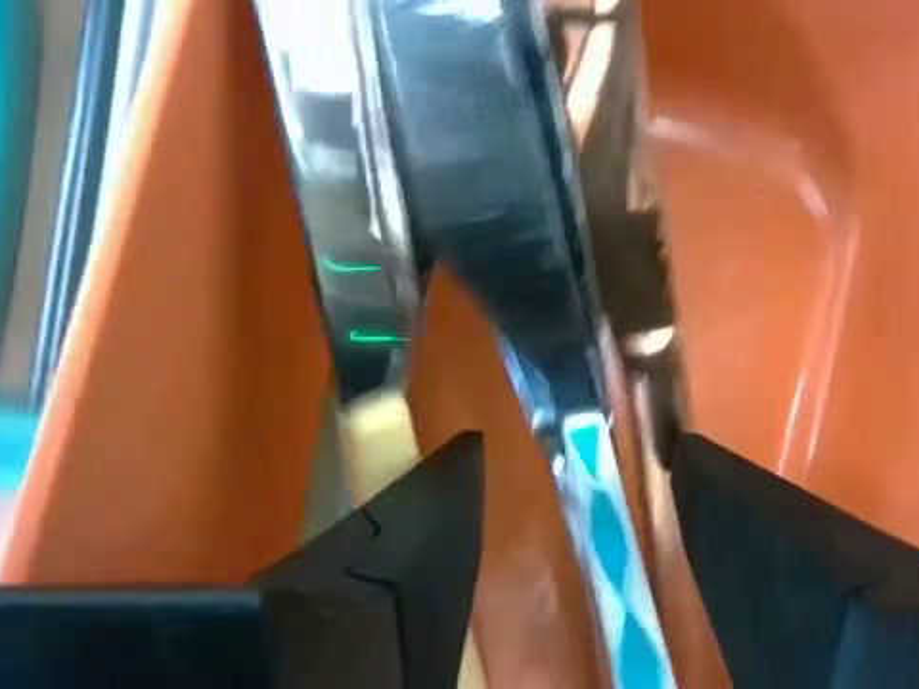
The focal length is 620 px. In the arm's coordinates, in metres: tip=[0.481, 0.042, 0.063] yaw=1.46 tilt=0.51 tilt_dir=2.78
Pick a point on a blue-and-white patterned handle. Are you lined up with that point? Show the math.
Blue-and-white patterned handle: pixel (600, 527)
Spot straight below the gripper: (581, 458)
Offset right in the picture ~ 0.001 m
Offset up in the picture ~ -0.010 m
Picture right, in the arm's axes = (cos(yaw), sin(yaw)) = (cos(1.46), sin(1.46)) = (0.111, 0.994)
Picture up, in the arm's axes = (-sin(yaw), cos(yaw)) = (-0.994, 0.111)
Move = offset right * picture right + offset up * picture up = 0.001 * (0.111, 0.994) + (-0.010) * (-0.994, 0.111) = (0.010, 0.000) m
New position = tip + move = (0.481, 0.042) + (0.010, 0.000) = (0.491, 0.042) m
Length of the move = sqrt(0.010**2 + 0.000**2) = 0.010 m
Lined up (within 0.02 m)? 0.010 < 0.02, so yes
